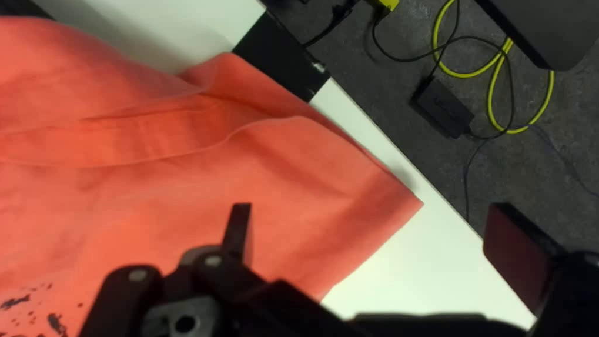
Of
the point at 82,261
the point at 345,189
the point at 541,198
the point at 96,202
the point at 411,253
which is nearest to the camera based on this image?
the point at 96,202

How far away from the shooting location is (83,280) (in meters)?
0.223

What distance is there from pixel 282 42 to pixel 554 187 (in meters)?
1.330

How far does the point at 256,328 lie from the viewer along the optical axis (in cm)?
9.1

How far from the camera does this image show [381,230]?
25.2 cm

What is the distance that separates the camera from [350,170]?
0.805ft

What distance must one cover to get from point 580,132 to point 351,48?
76.7 cm

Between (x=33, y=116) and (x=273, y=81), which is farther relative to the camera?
(x=273, y=81)

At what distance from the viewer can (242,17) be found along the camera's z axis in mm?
210

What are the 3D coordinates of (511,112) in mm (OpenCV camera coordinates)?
(565, -151, 1177)

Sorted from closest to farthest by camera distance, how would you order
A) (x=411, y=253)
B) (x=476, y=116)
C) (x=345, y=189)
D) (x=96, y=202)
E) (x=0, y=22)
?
1. (x=0, y=22)
2. (x=96, y=202)
3. (x=345, y=189)
4. (x=411, y=253)
5. (x=476, y=116)

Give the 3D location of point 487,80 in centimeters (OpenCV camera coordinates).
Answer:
(48.0, -22.6, 112.3)

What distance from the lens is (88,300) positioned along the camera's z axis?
0.749 ft

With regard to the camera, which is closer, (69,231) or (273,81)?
(69,231)

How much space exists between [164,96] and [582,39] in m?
0.288

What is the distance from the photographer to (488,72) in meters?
1.115

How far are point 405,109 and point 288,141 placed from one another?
90.2 cm

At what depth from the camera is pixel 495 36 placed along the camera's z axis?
1.092m

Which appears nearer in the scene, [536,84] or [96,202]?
[96,202]

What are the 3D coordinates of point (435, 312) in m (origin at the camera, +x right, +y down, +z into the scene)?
(0.097, 0.103, 0.312)

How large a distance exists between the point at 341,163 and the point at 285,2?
29.92 inches

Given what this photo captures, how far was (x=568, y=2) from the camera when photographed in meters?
0.292

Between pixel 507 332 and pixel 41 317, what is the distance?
226 millimetres
